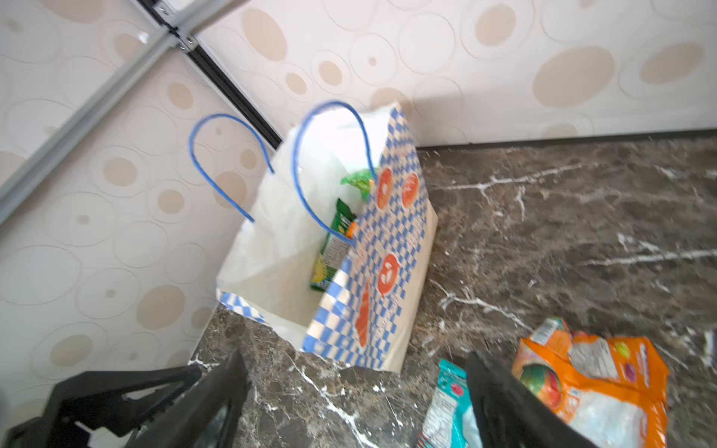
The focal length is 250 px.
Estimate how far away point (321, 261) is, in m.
0.44
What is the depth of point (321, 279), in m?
0.44
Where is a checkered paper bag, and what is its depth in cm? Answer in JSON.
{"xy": [352, 324], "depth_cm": 24.8}
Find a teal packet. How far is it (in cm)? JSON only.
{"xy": [449, 430], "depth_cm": 31.6}
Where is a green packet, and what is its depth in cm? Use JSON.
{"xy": [334, 249], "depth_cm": 45.9}
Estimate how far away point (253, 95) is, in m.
0.73
